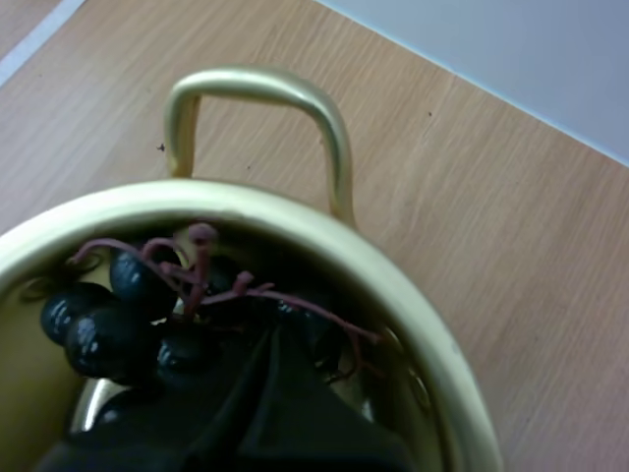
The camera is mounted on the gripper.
What is the distance between the camera and pixel 403,119?
A. 0.19 metres B. 0.12 metres
A. 0.19 metres
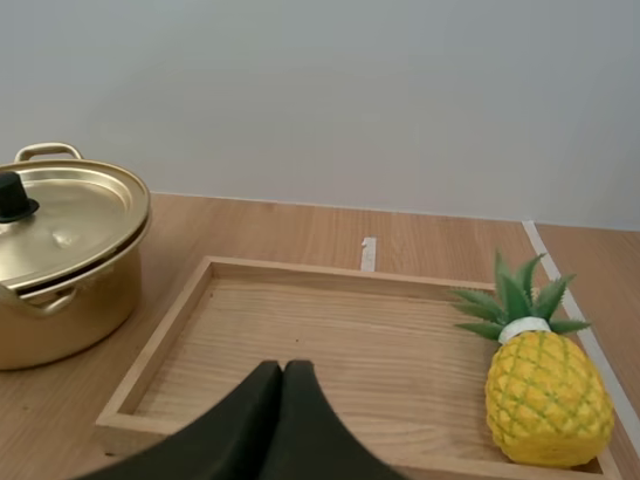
What is the distance between the camera and pixel 418,111?
A. 0.25 metres B. 0.74 metres C. 1.26 metres D. 0.43 metres
D. 0.43 metres
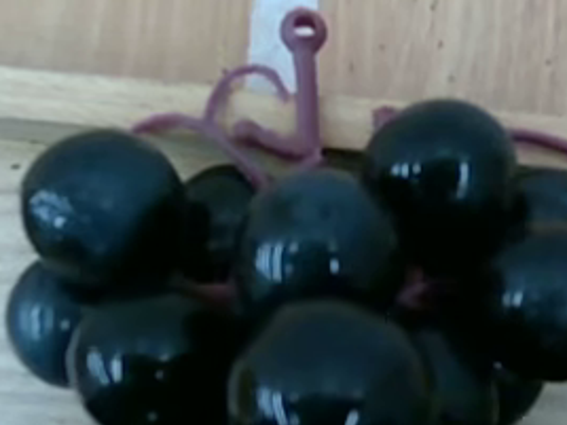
What is the distance between the camera and pixel 34,43?
A. 0.32 metres B. 0.16 metres
B. 0.16 metres
